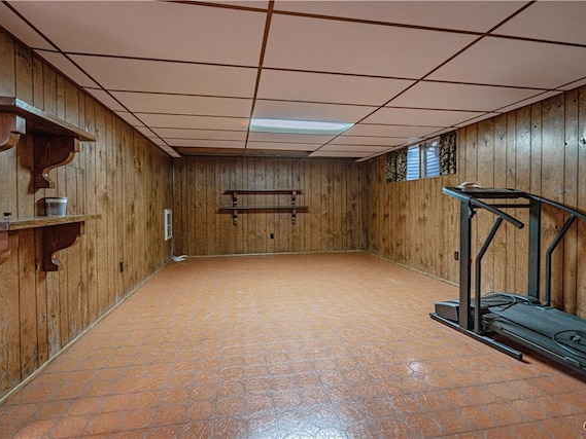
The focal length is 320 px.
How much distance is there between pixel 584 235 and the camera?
8.57 ft

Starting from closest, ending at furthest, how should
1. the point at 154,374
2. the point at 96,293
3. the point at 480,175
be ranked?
1. the point at 154,374
2. the point at 96,293
3. the point at 480,175

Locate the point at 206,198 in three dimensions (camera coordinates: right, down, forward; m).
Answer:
(-1.75, -0.41, 6.51)

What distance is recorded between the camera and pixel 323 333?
2.64m

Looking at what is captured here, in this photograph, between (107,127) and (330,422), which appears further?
(107,127)

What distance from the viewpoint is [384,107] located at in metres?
3.08

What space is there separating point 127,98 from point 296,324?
2444 millimetres

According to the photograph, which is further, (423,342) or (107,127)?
(107,127)

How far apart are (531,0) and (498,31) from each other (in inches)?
10.2

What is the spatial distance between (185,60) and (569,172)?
312 centimetres

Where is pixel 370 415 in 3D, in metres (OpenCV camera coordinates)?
(0.39, 0.99, 1.63)

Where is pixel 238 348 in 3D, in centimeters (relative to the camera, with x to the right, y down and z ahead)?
(-40, 95, 239)

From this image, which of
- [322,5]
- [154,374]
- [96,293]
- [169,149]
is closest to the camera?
[322,5]

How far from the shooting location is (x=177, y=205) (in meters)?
6.40

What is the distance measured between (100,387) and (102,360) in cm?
37

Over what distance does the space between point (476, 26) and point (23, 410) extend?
3.07m

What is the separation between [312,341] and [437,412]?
1018 millimetres

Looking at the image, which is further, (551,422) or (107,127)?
(107,127)

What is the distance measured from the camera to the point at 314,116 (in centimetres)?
343

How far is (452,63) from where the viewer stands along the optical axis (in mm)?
2116

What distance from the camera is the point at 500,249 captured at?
350cm

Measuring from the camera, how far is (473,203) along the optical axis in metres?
2.52

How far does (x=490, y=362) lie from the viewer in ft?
7.11
